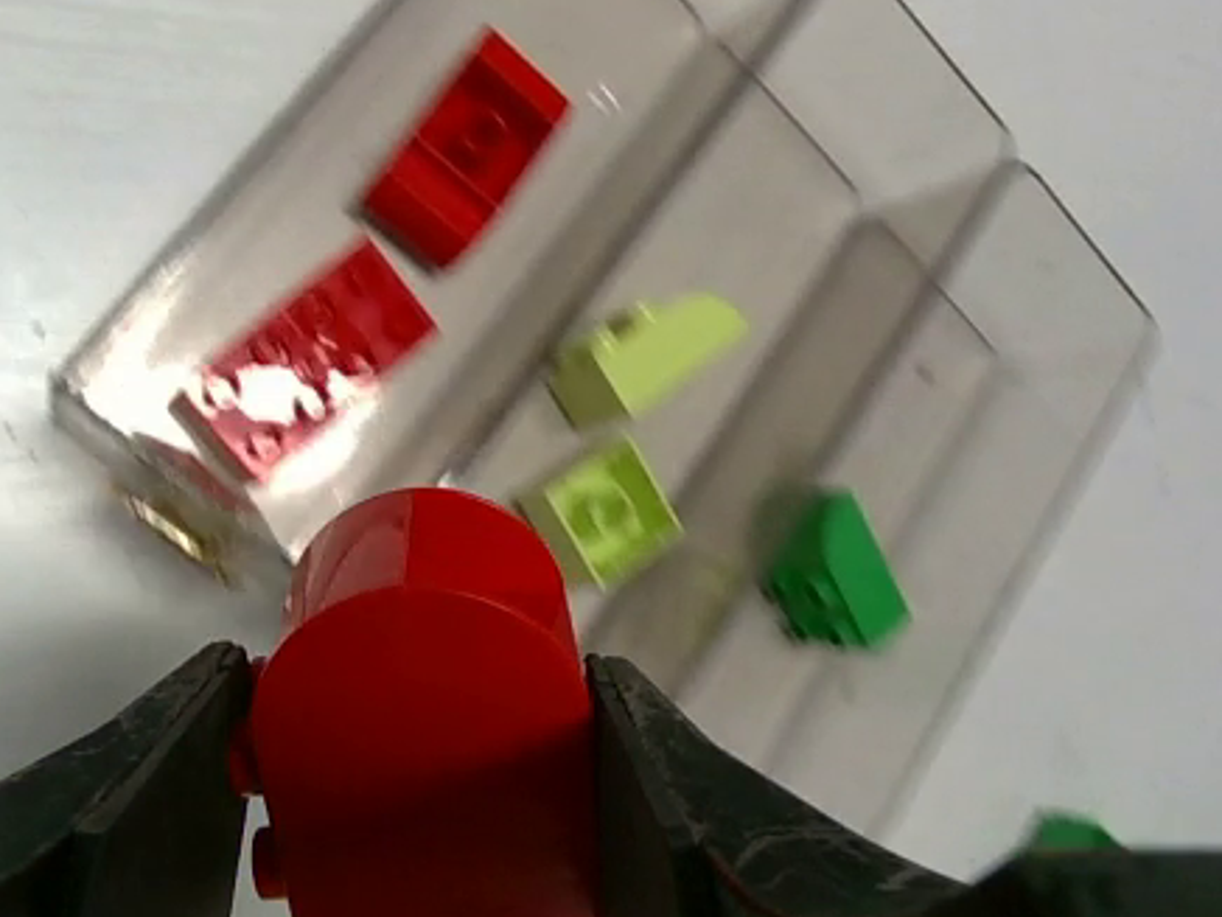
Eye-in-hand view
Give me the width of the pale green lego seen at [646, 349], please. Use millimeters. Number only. 25
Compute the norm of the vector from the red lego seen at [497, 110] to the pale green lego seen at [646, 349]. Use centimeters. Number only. 7.6
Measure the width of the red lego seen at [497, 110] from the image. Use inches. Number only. 1.2
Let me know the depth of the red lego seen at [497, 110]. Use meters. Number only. 0.296
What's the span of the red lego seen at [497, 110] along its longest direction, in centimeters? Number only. 5.8
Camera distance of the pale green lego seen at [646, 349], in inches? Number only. 11.8
